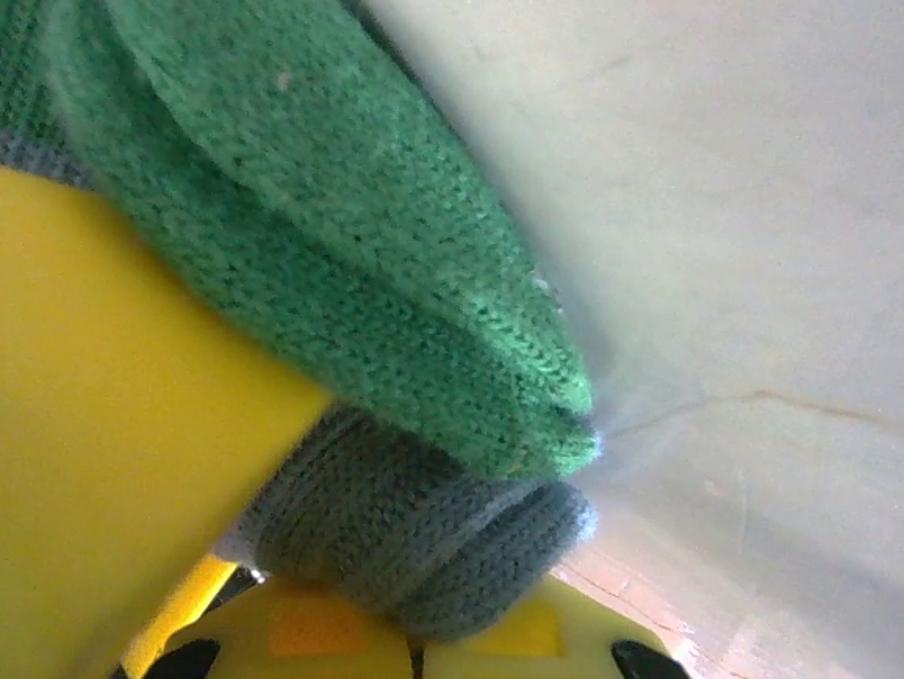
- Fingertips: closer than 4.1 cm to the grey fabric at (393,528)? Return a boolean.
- true
